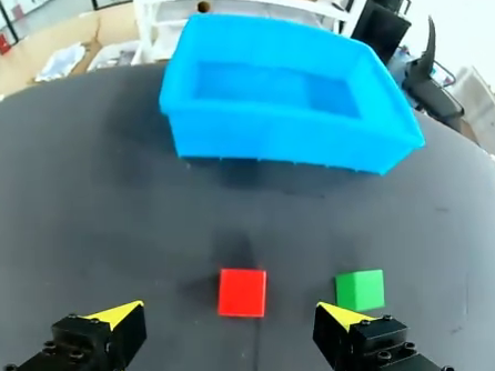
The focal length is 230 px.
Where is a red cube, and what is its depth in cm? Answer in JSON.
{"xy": [242, 292], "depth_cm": 14.5}
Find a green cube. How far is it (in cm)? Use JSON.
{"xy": [360, 290], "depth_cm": 15.0}
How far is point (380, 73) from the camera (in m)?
0.189
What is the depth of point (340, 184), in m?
0.209
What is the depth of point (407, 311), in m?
0.173
